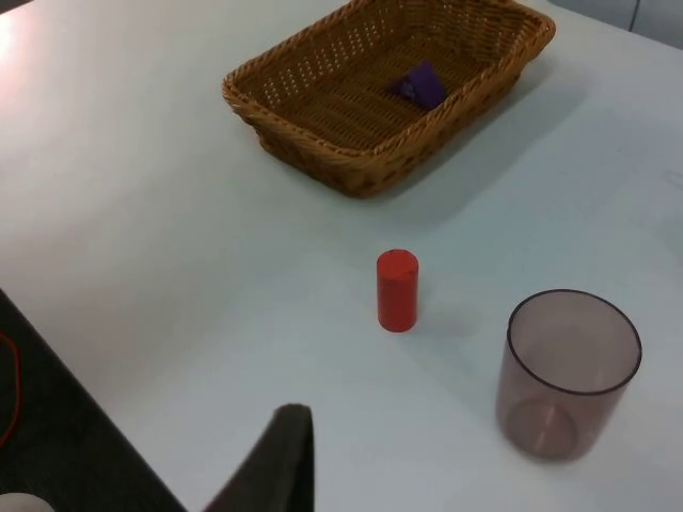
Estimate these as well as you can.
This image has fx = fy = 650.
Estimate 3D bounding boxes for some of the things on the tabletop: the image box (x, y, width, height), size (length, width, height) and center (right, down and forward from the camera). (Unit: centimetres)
- translucent purple cup: [496, 289, 146, 171]; [6.7, 6.6, 9.7]; [12.7, 7.8, 38.5] cm
- red cylinder: [377, 249, 41, 84]; [2.7, 2.5, 6.3]; [3.9, 2.9, 46.1] cm

